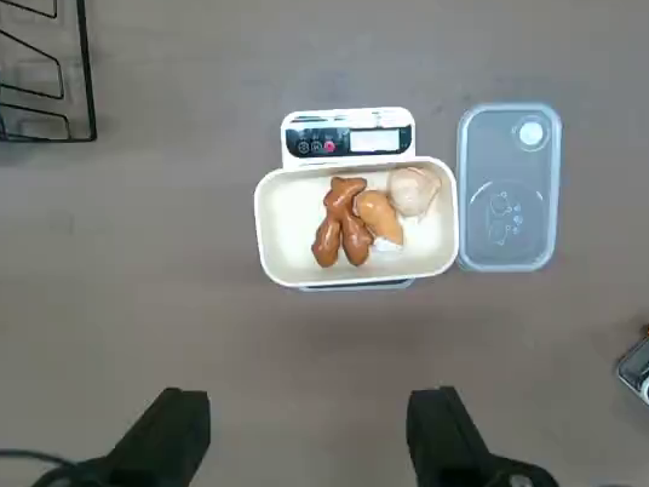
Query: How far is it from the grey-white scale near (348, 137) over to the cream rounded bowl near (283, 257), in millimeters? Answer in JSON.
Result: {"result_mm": 151}
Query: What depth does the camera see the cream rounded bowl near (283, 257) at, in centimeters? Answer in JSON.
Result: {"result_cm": 51.9}
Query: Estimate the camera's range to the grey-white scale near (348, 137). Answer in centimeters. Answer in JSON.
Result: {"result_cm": 52.1}
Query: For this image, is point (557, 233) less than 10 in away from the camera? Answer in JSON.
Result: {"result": false}
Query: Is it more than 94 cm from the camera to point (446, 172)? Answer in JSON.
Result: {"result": false}
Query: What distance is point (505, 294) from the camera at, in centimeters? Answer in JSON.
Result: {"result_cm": 55.5}
